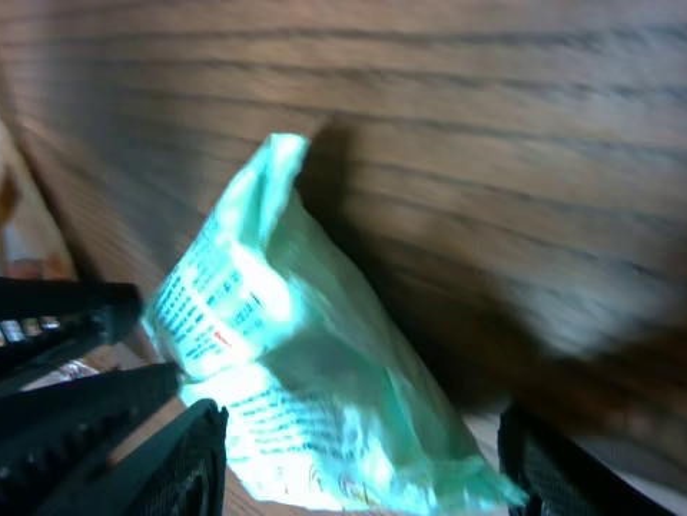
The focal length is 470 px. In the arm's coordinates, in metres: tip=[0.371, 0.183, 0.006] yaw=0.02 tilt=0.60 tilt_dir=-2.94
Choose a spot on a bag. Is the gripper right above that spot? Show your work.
Bag: pixel (349, 439)
Where the gripper would land: (375, 426)
Gap right in the image ≈ -0.004 m
Gap up in the image ≈ -0.003 m
Image right, in the arm's axes = (cos(yaw), sin(yaw)) = (cos(0.02), sin(0.02)) = (1.000, 0.020)
Image up, in the arm's axes = (-sin(yaw), cos(yaw)) = (-0.020, 1.000)
Move = gap right * image right + gap up * image up = -0.004 * (1.000, 0.020) + (-0.003) * (-0.020, 1.000) = (-0.004, -0.003) m
Goal = tip + move = (0.371, 0.183) + (-0.004, -0.003) = (0.367, 0.180) m
Distance to move = sqrt((-0.004)^2 + (-0.003)^2) = 0.005 m
Lined up (within 0.02 m)? 0.005 < 0.02, so yes
